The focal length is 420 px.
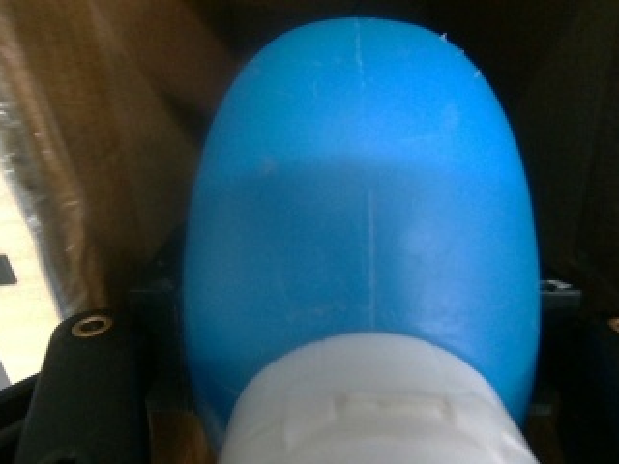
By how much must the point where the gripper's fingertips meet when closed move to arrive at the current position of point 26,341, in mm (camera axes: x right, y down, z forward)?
(-208, 72, 175)

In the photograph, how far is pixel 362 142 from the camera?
65mm

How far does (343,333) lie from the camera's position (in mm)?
64

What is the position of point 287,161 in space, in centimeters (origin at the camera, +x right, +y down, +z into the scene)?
(-0.4, -1.1, 6.6)

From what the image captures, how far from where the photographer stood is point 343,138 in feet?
0.213

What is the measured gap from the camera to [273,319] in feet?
0.217

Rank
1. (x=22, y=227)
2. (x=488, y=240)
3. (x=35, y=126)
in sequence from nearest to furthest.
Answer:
(x=35, y=126) → (x=488, y=240) → (x=22, y=227)

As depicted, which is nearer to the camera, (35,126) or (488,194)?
(35,126)

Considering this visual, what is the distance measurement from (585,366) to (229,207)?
62mm

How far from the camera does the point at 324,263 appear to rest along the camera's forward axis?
0.065 metres

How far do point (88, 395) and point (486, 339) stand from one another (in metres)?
0.061

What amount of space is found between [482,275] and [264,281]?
1.37 inches

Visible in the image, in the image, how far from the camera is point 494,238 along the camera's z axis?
0.225 feet

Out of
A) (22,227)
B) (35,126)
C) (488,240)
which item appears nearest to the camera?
(35,126)

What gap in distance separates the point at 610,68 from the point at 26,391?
12.0cm

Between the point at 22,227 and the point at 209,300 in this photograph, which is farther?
the point at 22,227

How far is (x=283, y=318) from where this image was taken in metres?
0.066

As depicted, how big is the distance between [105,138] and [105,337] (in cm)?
3.3

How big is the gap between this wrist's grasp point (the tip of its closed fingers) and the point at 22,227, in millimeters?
233

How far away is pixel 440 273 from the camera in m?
0.065

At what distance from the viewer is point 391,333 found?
0.209 feet

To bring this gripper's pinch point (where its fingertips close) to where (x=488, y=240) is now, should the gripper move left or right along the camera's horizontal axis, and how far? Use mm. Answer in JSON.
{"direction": "right", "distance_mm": 23}

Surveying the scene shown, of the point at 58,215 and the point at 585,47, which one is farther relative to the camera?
the point at 585,47

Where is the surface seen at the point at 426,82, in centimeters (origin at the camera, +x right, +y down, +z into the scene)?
(1.9, -2.4, 6.9)

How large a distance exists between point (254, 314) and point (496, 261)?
4.0 cm

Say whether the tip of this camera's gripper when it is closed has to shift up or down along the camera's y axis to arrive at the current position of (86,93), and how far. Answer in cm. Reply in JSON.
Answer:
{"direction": "up", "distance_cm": 2.6}

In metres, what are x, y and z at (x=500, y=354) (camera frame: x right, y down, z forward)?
(0.031, 0.020, 0.068)
